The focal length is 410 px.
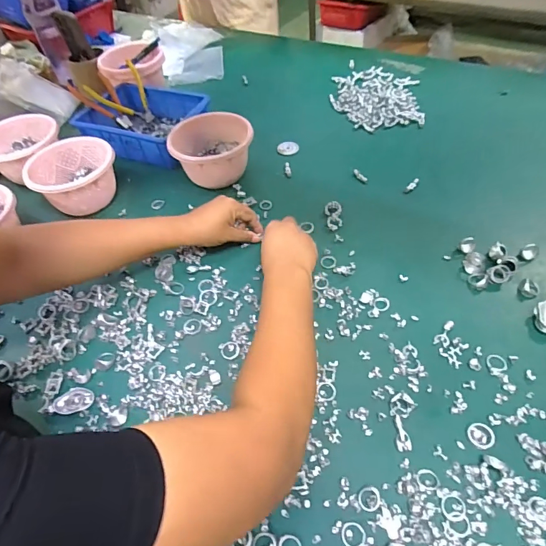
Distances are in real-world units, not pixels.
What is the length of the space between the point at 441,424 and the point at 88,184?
628 mm

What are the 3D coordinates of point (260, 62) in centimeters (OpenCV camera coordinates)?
(-3.2, -55.1, 105.9)

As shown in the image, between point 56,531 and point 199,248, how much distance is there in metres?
0.48

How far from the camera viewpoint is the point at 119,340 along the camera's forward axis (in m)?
0.55

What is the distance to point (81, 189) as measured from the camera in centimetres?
67.3

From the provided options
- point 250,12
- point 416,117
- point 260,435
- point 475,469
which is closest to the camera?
point 260,435

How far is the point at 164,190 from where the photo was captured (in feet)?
2.49

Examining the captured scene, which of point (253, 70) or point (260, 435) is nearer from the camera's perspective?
point (260, 435)

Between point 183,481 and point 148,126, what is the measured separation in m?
0.81

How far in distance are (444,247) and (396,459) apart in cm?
32.8

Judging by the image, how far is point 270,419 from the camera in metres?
0.31

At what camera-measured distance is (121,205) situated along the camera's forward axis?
73.6 centimetres

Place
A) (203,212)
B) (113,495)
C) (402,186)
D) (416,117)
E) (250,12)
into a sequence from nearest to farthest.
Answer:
(113,495), (203,212), (402,186), (416,117), (250,12)

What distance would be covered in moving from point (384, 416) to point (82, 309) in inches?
17.27

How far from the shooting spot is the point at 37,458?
0.21 m

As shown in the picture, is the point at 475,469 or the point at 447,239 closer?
the point at 475,469

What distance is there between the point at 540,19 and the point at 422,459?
2046 mm

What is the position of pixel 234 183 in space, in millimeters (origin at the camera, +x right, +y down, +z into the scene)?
(-72, -164, 744)

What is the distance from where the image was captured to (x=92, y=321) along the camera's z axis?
57.1cm

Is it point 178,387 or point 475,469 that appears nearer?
point 475,469

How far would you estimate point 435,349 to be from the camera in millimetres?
508

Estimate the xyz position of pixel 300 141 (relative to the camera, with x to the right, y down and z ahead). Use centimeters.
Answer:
(5.5, -26.6, 82.1)

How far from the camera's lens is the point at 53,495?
0.20 metres
